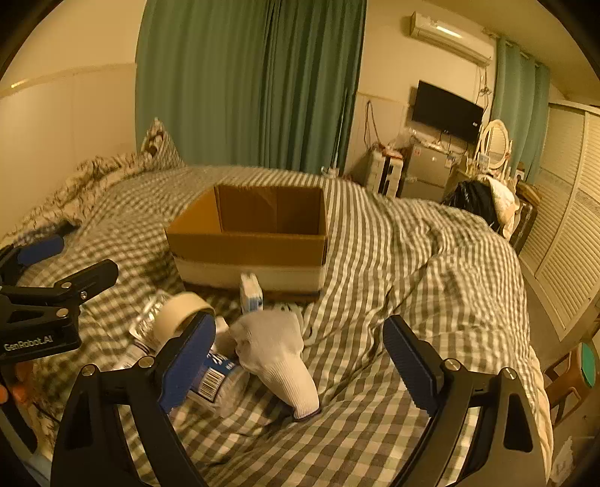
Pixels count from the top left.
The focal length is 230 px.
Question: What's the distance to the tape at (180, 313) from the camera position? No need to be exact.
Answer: Looks like 0.22m.

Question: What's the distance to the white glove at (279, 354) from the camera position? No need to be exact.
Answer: Looks like 0.20m.

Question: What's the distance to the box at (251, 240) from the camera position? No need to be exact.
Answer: Looks like 0.27m.

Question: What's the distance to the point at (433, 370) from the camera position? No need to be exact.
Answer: Looks like 0.06m.

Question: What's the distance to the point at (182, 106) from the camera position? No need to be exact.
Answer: Looks like 1.01m.

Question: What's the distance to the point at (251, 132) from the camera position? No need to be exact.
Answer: Looks like 2.02m.

